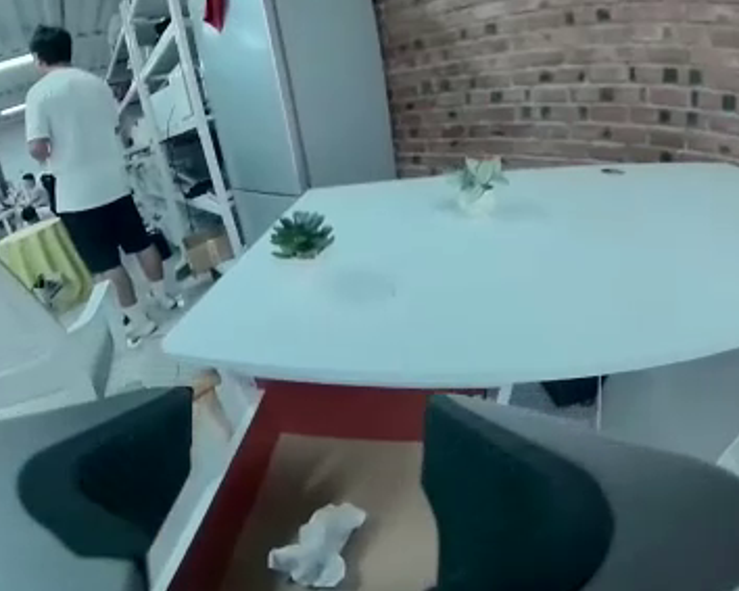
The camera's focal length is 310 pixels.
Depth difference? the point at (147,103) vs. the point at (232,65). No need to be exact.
Roughly 615 mm farther from the camera.
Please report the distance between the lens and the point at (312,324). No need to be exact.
It's about 302 mm away.
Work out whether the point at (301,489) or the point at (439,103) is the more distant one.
the point at (439,103)
